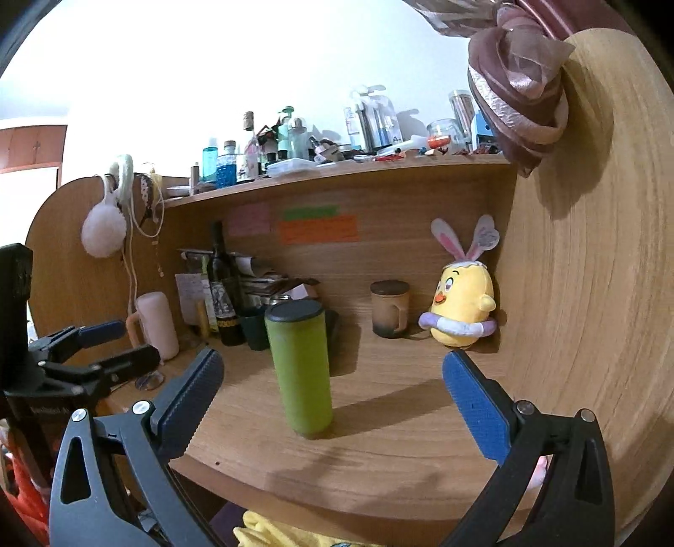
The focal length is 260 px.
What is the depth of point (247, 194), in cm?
51.1
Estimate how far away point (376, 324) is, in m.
0.585
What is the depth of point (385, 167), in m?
0.363
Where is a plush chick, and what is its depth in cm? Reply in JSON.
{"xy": [461, 312], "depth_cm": 43.8}
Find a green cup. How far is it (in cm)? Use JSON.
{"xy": [301, 366], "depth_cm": 26.8}
